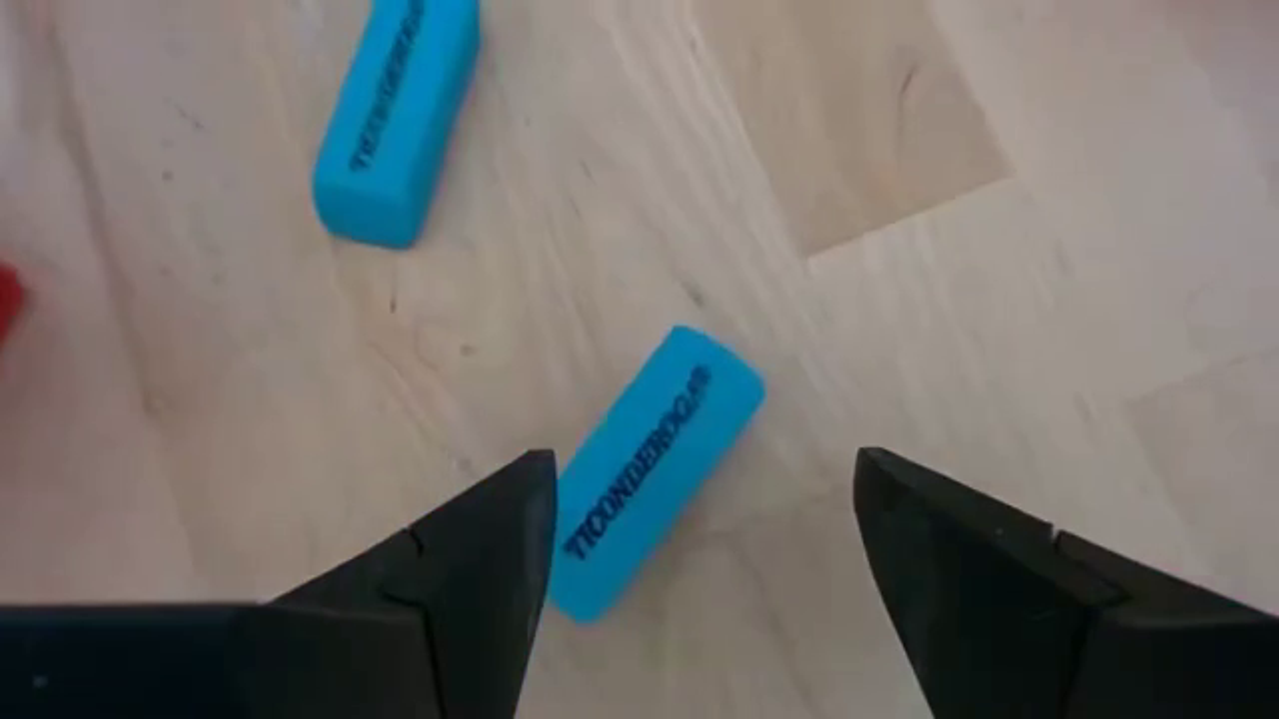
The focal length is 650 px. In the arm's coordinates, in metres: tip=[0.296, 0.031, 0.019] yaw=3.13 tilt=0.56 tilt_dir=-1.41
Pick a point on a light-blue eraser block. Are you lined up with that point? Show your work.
Light-blue eraser block: at (650, 452)
Where the gripper would land: (706, 475)
Error right in the image ≈ -0.011 m
Error up in the image ≈ 0.004 m
Image right, in the arm's axes = (cos(yaw), sin(yaw)) = (cos(3.13), sin(3.13)) = (-1.000, 0.012)
Image up, in the arm's axes = (-sin(yaw), cos(yaw)) = (-0.012, -1.000)
Move = error right × image right + error up × image up = -0.011 × (-1.000, 0.012) + 0.004 × (-0.012, -1.000) = (0.011, -0.004) m
Target = tip + move = (0.296, 0.031) + (0.011, -0.004) = (0.307, 0.027) m
Distance to move = √(0.011² + (-0.004)²) = 0.012 m
Lined up (within 0.02 m)? 0.012 < 0.02, so yes
